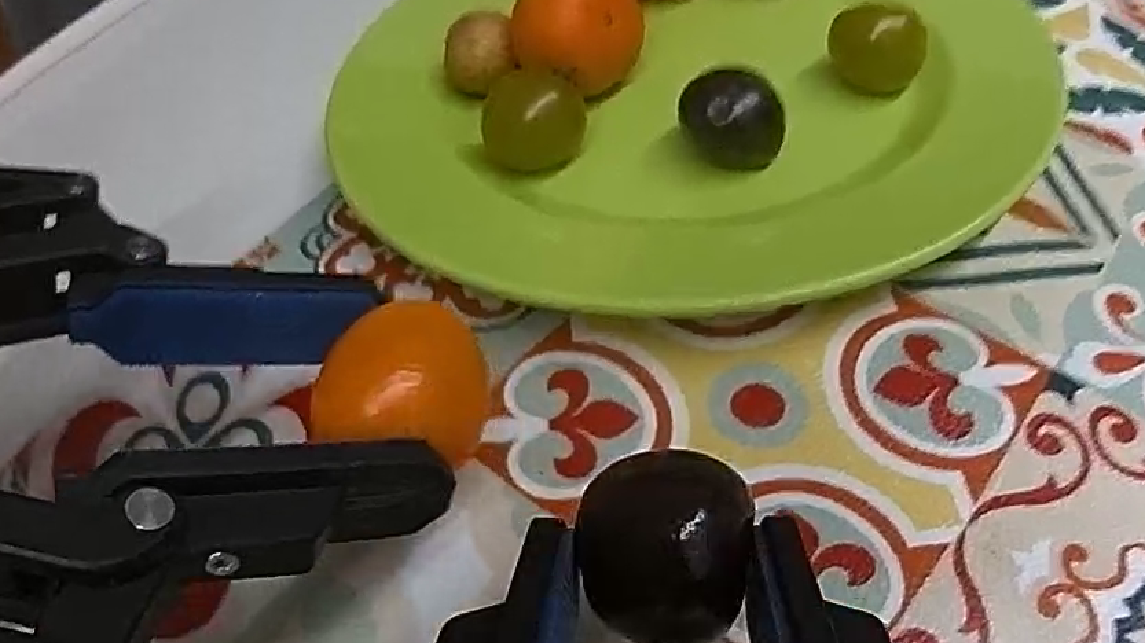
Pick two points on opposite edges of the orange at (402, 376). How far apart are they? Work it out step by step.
Actual span ~ 2.9 cm
Opposite edges: (325, 361), (493, 394)
Apparent span = sqrt((493 - 325)**2 + (394 - 361)**2) = 171 px
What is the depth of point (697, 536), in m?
0.12
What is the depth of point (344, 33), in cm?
31.5
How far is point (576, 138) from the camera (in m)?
0.22
